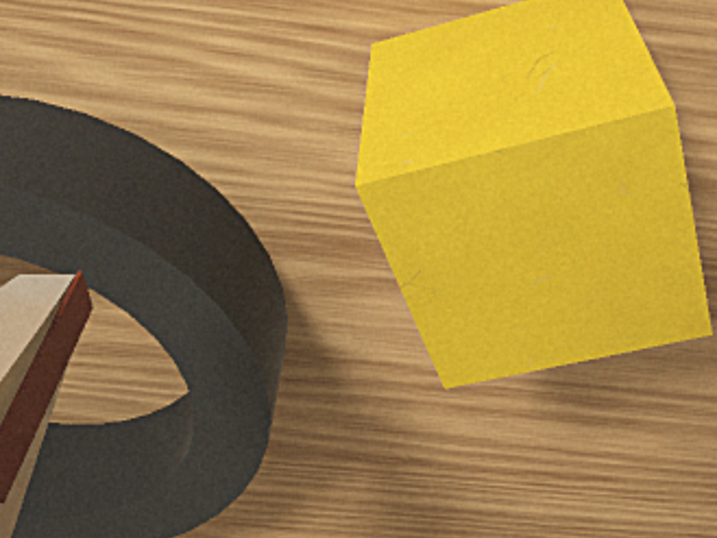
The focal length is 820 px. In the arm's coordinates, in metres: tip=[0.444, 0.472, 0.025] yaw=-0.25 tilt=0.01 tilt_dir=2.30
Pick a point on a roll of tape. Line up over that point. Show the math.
Roll of tape: pixel (40, 214)
Going straight down, the gripper lands at: (489, 253)
Offset right in the picture: about -0.069 m
Offset up in the picture: about -0.007 m, ignoring height (the point only appears above the landing spot because of the viewpoint)
Picture right, in the arm's axes = (cos(yaw), sin(yaw)) = (cos(-0.25), sin(-0.25)) = (0.969, -0.247)
Picture up, in the arm's axes = (-sin(yaw), cos(yaw)) = (0.247, 0.969)
Move = offset right * picture right + offset up * picture up = -0.069 * (0.969, -0.247) + (-0.007) * (0.247, 0.969) = (-0.069, 0.010) m
Goal = tip + move = (0.444, 0.472) + (-0.069, 0.010) = (0.375, 0.482) m
Length of the move = sqrt((-0.069)^2 + 0.010^2) = 0.070 m
Lined up before moving (within 0.02 m)? 0.070 >= 0.02, so no
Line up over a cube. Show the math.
Cube: pixel (530, 188)
Going straight down, the gripper lands at: (489, 253)
Offset right in the picture: about 0.004 m
Offset up in the picture: about 0.011 m
Picture right, in the arm's axes = (cos(yaw), sin(yaw)) = (cos(-0.25), sin(-0.25)) = (0.969, -0.247)
Picture up, in the arm's axes = (-sin(yaw), cos(yaw)) = (0.247, 0.969)
Move = offset right * picture right + offset up * picture up = 0.004 * (0.969, -0.247) + 0.011 * (0.247, 0.969) = (0.007, 0.010) m
Goal = tip + move = (0.444, 0.472) + (0.007, 0.010) = (0.451, 0.482) m
Length of the move = sqrt(0.007^2 + 0.010^2) = 0.012 m
Lined up before moving (within 0.02 m)? 0.012 < 0.02, so yes
